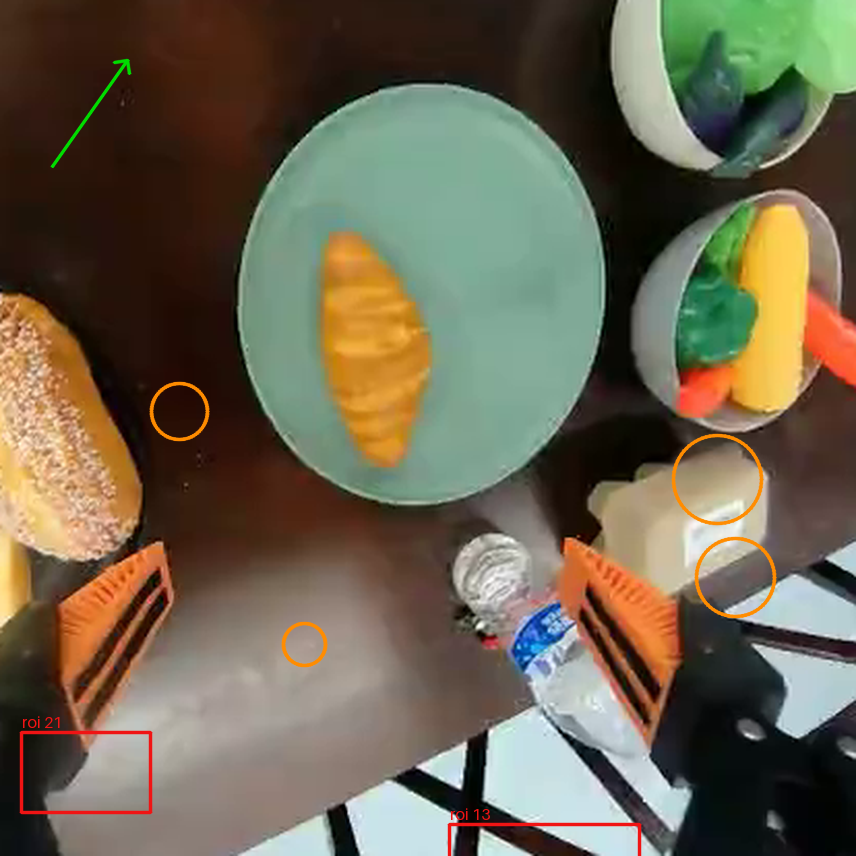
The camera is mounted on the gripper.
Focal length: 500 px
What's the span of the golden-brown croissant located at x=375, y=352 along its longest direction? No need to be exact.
13 cm

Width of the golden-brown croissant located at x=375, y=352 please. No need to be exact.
6 cm

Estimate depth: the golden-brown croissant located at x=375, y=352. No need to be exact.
28 cm

